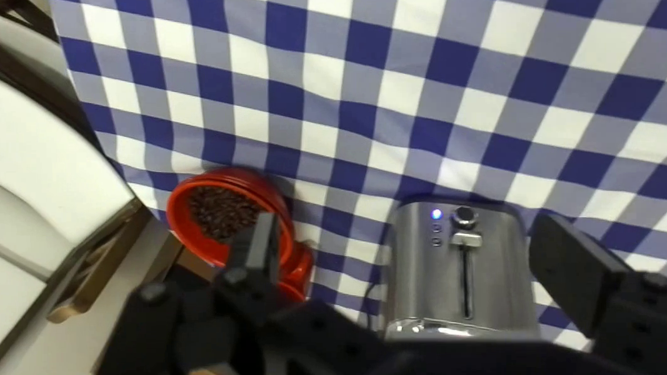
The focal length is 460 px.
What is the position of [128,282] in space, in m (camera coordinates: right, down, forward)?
(-0.577, 0.268, 1.277)

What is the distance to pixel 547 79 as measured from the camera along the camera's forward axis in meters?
0.425

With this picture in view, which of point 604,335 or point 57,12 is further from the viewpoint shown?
point 57,12

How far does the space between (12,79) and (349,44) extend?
0.796 m

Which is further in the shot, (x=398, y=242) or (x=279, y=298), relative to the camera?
(x=398, y=242)

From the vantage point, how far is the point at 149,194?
0.647 m

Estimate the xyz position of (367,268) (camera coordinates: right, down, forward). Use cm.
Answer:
(4.8, 11.7, 66.6)

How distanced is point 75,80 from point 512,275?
1.748ft

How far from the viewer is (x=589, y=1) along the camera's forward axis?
37.5cm

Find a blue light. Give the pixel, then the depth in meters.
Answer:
(437,215), 0.511 meters

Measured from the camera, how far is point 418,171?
1.725 feet

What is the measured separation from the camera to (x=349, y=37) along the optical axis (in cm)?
43.3

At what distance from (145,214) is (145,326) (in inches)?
37.73

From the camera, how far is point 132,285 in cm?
128.2

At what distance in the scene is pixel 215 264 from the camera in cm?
62.9

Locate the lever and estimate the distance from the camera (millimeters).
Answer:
[466, 239], 484 millimeters

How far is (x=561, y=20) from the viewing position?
389mm

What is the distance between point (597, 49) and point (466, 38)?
0.358 ft
